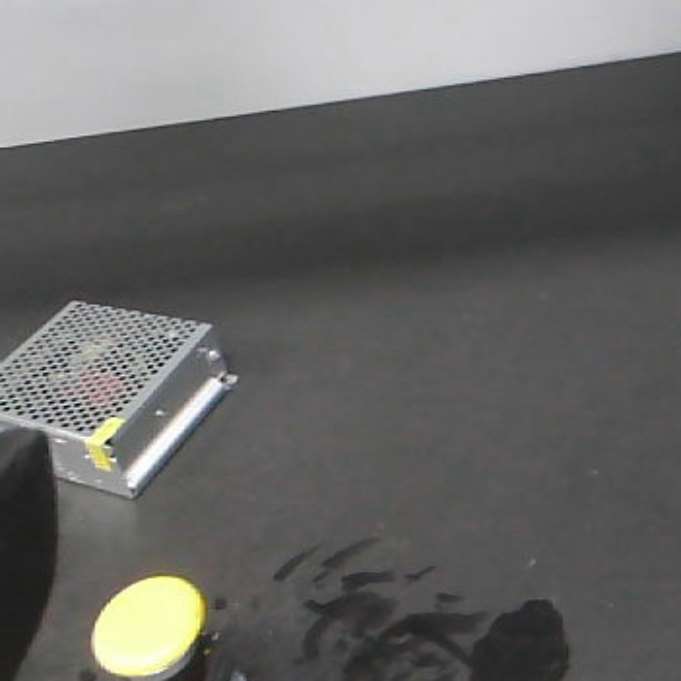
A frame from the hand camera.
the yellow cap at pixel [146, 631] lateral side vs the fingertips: left
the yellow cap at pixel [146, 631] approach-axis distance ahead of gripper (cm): 16.9
